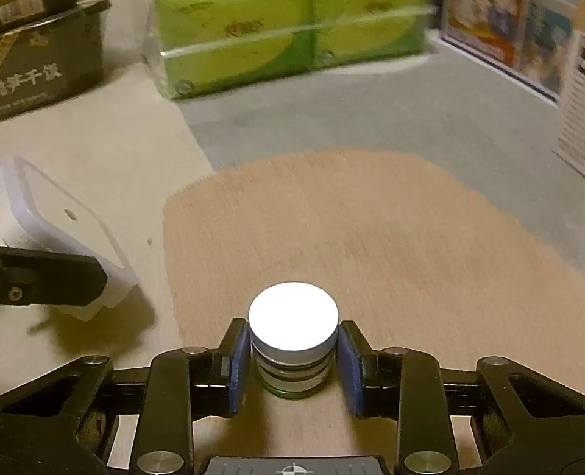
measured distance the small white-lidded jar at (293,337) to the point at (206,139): 20.9 centimetres
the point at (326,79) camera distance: 37.3 centimetres
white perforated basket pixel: Not in frame
